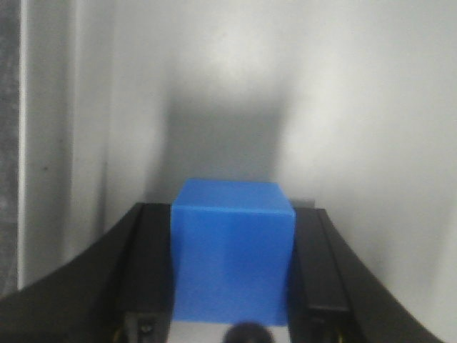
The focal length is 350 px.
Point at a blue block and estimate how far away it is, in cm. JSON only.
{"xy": [232, 228], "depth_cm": 10.4}
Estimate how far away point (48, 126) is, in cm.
12.1
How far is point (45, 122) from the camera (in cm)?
12.0
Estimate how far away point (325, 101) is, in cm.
12.7
